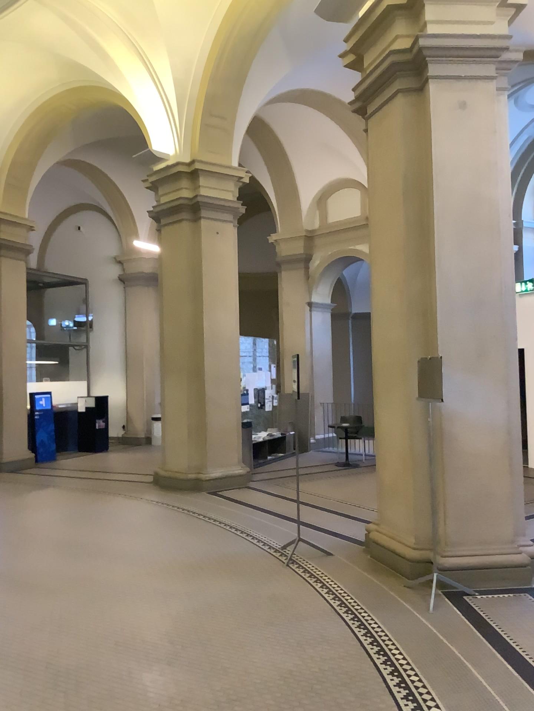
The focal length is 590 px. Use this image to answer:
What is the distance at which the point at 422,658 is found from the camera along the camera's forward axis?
332 centimetres

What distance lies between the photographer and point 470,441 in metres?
4.59

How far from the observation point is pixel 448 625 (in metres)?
3.72

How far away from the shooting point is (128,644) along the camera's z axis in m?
3.55

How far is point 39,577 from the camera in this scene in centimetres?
471

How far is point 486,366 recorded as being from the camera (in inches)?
182

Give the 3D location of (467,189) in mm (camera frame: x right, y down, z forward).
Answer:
(1591, -1257, 4680)

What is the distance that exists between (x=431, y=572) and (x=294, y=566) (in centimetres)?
110

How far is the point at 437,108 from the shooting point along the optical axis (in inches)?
185

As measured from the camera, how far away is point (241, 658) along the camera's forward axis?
132 inches

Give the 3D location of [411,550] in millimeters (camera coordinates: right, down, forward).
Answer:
(1169, 1623, 4750)

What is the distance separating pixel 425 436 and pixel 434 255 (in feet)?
4.64

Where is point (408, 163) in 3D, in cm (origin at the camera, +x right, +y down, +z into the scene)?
(117, -151, 486)

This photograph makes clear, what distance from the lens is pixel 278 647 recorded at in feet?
11.4

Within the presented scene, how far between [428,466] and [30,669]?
3.04 metres

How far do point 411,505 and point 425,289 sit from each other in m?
1.76
